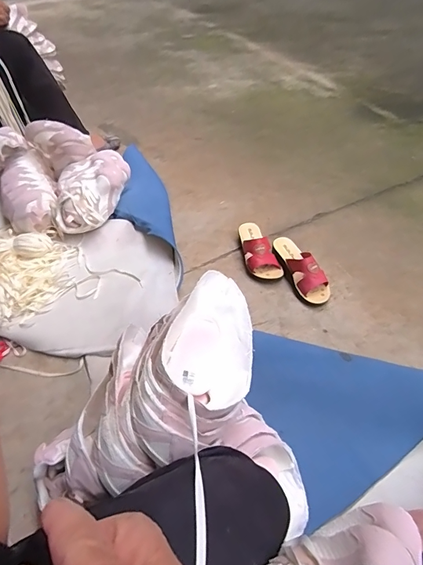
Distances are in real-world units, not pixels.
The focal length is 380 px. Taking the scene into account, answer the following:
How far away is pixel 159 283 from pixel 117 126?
38.64 inches

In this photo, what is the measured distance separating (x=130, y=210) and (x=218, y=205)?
0.943 feet

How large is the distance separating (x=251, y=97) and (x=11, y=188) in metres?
1.207

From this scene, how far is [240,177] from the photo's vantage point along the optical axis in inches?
53.55

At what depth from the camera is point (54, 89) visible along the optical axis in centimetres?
128.2

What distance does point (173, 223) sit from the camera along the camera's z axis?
3.936ft

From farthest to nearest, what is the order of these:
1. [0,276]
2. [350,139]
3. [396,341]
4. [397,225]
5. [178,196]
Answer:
[350,139], [178,196], [397,225], [0,276], [396,341]

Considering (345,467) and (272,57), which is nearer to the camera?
(345,467)

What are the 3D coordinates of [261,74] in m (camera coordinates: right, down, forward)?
(0.258, -1.083, 1.975)

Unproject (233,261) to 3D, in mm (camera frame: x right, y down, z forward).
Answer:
(62, -60, 1083)

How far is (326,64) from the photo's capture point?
2.067m

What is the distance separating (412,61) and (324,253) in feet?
5.723

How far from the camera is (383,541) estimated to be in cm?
31.4

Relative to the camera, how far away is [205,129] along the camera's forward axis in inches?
63.45

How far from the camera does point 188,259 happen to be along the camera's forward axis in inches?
43.62

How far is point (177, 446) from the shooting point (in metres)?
0.494

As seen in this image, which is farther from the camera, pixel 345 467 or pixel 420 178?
pixel 420 178

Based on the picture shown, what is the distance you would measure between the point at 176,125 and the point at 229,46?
1.003 m

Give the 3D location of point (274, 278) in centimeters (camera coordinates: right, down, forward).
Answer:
(16.9, -1.2, 101.7)

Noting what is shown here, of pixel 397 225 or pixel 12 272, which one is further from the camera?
pixel 397 225

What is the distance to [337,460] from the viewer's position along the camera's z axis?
0.693 metres

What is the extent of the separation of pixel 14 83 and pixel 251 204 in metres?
0.867

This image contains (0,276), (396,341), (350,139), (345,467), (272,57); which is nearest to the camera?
(345,467)
